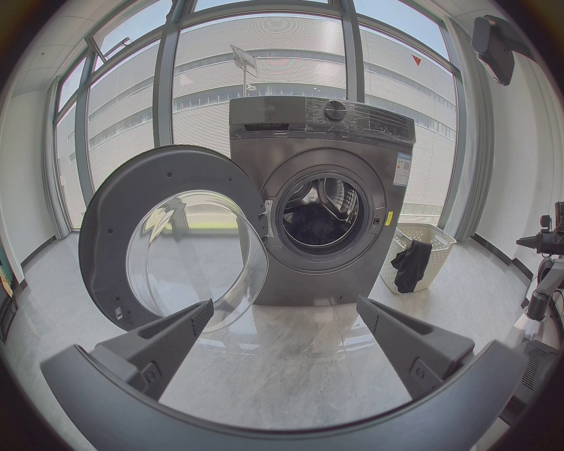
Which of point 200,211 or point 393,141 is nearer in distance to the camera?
point 200,211

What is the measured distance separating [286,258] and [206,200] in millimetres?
377

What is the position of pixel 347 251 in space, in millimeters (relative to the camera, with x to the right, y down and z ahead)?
(250, 101, 551)

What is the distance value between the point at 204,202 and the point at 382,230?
575mm

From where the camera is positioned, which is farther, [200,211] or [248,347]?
[248,347]

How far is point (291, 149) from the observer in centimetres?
39.9

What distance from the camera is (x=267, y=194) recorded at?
0.47m

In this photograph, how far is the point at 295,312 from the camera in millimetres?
675

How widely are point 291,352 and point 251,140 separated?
2.504 feet

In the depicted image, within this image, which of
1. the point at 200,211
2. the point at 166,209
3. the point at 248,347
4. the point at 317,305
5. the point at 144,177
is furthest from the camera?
the point at 317,305

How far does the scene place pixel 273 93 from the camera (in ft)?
2.95

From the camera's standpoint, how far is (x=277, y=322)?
62.7cm

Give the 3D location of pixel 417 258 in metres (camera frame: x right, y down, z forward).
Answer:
(0.631, 0.154, 0.553)

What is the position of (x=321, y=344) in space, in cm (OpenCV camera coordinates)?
(16.3, 49.6, 52.1)

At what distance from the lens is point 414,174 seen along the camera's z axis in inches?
46.14

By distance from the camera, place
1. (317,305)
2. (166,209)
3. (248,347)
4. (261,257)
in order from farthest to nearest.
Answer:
1. (317,305)
2. (248,347)
3. (261,257)
4. (166,209)

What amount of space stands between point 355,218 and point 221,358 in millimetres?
766

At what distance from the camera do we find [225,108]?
0.95m

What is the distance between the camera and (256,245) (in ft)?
1.11

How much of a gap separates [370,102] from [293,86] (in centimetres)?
62.9

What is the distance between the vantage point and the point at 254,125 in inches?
14.48

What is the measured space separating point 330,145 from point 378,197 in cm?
24.4

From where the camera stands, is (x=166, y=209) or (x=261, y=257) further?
(x=261, y=257)
